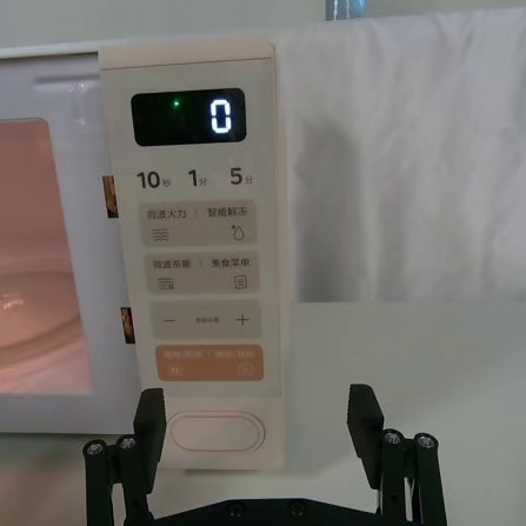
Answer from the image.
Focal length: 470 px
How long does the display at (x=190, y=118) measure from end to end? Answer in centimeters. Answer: 5.3
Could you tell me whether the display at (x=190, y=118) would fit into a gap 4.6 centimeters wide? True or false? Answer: True.
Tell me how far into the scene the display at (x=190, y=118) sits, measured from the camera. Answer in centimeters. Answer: 21.4
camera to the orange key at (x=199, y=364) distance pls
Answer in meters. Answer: 0.255
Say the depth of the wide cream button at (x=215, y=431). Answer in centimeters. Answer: 27.0
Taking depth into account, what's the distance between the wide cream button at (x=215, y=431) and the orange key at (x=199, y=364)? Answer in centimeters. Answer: 4.6
